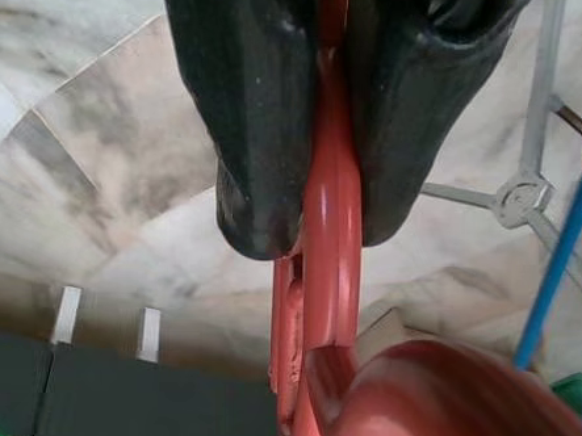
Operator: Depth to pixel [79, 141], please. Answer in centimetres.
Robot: 91.6 cm
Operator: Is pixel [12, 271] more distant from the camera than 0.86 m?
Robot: yes
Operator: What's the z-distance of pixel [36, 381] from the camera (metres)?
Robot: 0.878 m
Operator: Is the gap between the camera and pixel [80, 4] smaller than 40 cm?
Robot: no
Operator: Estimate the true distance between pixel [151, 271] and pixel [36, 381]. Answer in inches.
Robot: 13.8 in
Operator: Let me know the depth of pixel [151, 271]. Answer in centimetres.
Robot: 116.1 cm
